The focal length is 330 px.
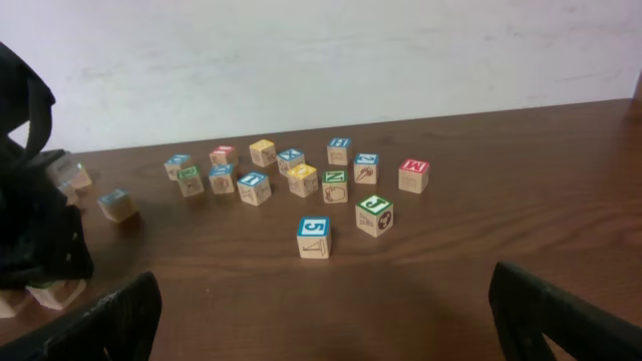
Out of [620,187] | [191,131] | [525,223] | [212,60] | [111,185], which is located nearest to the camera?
[525,223]

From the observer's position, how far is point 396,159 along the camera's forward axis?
486mm

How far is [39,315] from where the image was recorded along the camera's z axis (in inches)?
12.11

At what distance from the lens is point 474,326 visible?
0.828 feet

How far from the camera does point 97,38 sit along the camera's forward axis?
53.6cm

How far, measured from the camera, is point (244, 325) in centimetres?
27.5

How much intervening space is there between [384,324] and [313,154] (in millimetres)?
315

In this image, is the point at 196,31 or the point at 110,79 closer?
the point at 196,31

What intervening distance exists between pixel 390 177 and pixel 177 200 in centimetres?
29.9

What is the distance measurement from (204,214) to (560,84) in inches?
25.21

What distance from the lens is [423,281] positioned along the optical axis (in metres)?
0.29

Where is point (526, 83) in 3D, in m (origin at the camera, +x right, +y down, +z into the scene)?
(0.373, -0.170, 0.577)

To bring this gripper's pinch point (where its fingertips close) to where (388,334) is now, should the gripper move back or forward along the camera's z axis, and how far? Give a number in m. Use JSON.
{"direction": "forward", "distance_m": 0.160}

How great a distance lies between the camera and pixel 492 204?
0.38 m

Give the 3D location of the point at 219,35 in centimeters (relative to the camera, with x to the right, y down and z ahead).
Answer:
(-16.3, -23.7, 53.4)

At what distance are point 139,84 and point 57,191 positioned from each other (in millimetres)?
367

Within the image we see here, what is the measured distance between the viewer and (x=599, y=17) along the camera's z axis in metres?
0.52

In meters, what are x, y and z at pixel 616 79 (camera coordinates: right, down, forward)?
(0.532, -0.177, 0.574)

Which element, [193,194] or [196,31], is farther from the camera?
[196,31]

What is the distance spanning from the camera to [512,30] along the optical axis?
1.746ft

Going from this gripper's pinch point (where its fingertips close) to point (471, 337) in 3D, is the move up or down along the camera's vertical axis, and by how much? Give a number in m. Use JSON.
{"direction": "down", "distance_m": 0.085}

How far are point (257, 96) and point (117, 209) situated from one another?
29.3cm

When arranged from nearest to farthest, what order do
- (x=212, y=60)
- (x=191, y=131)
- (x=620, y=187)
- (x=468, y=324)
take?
(x=468, y=324), (x=620, y=187), (x=212, y=60), (x=191, y=131)

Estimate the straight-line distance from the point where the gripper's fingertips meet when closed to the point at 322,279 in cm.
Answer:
22.2

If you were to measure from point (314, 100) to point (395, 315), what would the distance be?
1.371 feet

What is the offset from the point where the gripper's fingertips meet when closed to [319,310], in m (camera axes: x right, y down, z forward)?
(0.002, 0.078, 0.185)
